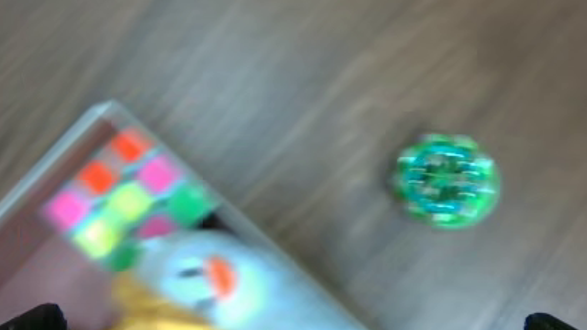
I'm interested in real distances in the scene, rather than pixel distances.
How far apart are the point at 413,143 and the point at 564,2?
135 millimetres

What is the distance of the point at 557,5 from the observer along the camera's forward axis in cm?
29.1

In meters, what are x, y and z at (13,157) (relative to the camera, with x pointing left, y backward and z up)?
(0.159, -0.263, 0.004)

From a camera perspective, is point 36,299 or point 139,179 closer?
point 139,179

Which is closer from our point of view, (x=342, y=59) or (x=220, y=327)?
(x=220, y=327)

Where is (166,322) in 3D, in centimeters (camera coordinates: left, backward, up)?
(4.9, -17.8, -6.0)

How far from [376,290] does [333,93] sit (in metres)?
0.12

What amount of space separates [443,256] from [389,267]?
0.114ft

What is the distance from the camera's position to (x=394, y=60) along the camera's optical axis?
0.927 ft

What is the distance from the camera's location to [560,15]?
0.956 ft

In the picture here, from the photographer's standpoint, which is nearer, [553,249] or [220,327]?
[220,327]

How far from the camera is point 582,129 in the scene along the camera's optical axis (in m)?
0.29

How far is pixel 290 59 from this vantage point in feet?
0.91

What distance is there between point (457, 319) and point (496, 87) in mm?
145

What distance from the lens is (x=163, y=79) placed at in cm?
27.1

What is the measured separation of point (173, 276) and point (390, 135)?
0.16 meters

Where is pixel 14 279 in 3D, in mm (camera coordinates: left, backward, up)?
(157, -261, -65)

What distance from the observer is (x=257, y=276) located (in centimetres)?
20.3

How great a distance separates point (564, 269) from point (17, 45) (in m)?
0.36

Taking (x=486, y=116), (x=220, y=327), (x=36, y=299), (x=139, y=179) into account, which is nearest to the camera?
(x=220, y=327)

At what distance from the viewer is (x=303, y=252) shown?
0.28 metres

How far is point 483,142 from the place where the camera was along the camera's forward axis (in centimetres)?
28.6

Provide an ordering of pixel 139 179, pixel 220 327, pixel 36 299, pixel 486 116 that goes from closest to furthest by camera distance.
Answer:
pixel 220 327 < pixel 139 179 < pixel 36 299 < pixel 486 116
